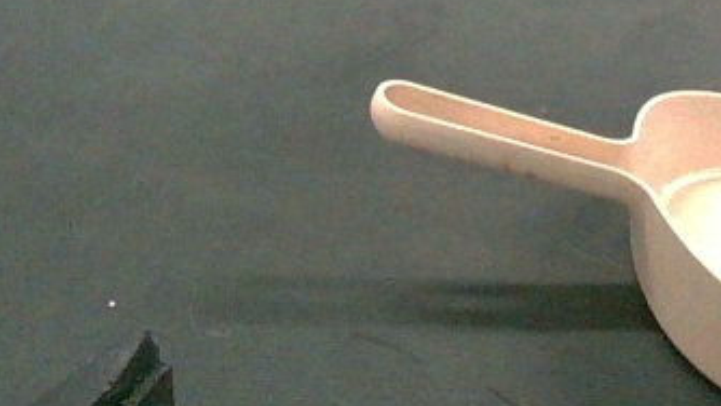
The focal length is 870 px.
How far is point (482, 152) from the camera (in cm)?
37.8
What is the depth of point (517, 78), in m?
0.647
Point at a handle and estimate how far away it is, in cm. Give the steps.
Pixel: (419, 117)
Endpoints: (371, 103), (631, 176)
Size in the image = √((631 − 371)² + (176 − 103)²) = 270 px
True size ≈ 12.0 cm
Depth = focal length × true size ÷ size in the image = 870 × 12.0 ÷ 270 = 38.7 cm
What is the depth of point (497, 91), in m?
0.622
